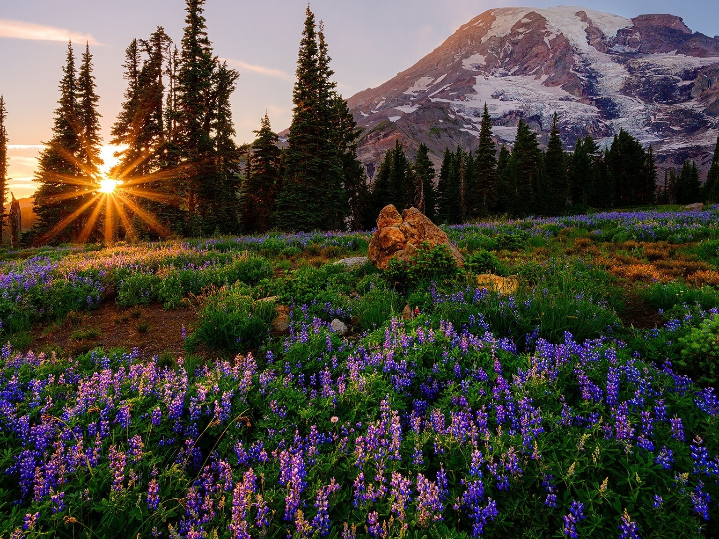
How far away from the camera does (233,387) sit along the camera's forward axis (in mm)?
3087

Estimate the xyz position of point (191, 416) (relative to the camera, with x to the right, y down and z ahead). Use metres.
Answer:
(-1.35, 1.18, 2.81)

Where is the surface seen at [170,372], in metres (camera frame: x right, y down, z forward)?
(-1.81, 0.98, 3.33)

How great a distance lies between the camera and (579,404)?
2788 millimetres

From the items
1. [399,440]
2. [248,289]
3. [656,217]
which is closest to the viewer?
[399,440]

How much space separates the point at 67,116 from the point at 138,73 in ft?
27.7

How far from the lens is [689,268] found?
7277mm

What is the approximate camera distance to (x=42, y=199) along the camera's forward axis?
108 feet

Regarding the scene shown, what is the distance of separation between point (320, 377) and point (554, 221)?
48.6 feet

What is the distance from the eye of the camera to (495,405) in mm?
2782

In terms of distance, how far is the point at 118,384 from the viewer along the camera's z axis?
10.2 ft

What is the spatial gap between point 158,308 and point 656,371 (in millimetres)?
7313

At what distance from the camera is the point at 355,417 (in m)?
2.80

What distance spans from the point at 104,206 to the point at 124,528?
38815mm

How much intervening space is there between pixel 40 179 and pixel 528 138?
66897 mm

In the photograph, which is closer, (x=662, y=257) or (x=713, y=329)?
(x=713, y=329)

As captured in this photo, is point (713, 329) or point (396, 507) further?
point (713, 329)

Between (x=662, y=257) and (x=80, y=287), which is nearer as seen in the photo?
(x=80, y=287)

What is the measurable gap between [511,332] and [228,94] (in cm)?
3485

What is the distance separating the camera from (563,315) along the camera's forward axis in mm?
4188

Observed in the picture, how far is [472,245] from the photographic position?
10.8m

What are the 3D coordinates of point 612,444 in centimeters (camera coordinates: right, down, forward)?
(169, 117, 235)

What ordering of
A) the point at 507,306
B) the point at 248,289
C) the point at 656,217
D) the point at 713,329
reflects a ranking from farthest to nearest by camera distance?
the point at 656,217, the point at 248,289, the point at 507,306, the point at 713,329
